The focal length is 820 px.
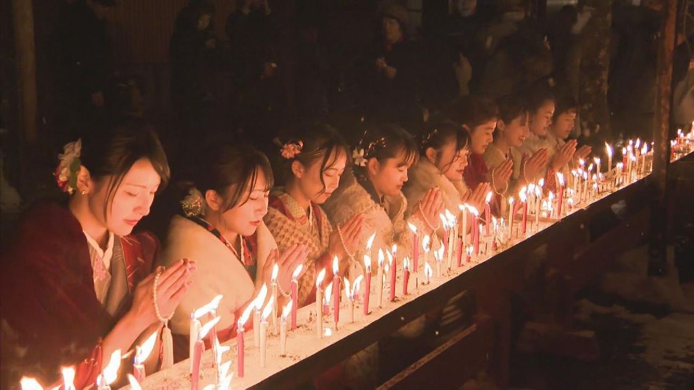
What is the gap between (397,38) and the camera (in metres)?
7.06

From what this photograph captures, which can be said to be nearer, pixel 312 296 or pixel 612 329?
pixel 312 296

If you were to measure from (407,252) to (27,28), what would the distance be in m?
2.79

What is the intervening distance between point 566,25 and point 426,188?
5.73 meters

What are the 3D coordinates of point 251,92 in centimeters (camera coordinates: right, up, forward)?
(-70, 76, 603)

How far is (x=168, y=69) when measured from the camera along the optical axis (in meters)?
7.36

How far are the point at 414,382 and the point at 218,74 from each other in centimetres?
263

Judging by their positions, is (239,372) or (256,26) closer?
(239,372)

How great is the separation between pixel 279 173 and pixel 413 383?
1442 millimetres

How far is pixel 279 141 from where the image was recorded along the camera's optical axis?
470cm

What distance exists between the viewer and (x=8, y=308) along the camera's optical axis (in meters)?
3.10

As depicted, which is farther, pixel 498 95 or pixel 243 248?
pixel 498 95

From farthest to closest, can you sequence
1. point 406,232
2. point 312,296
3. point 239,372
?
1. point 406,232
2. point 312,296
3. point 239,372

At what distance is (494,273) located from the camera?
17.6 ft

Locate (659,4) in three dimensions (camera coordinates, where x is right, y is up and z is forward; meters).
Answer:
(3.37, 2.06, 8.88)

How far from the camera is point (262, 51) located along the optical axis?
6.19m

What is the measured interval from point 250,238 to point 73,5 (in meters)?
2.00

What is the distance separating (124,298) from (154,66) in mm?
4121

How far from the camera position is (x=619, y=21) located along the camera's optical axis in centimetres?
1280

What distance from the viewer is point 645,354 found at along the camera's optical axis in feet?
22.1

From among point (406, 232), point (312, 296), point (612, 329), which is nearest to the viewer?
point (312, 296)

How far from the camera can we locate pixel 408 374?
14.7 ft

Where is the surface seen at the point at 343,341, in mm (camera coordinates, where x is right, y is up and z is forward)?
(-17, -650, 3633)
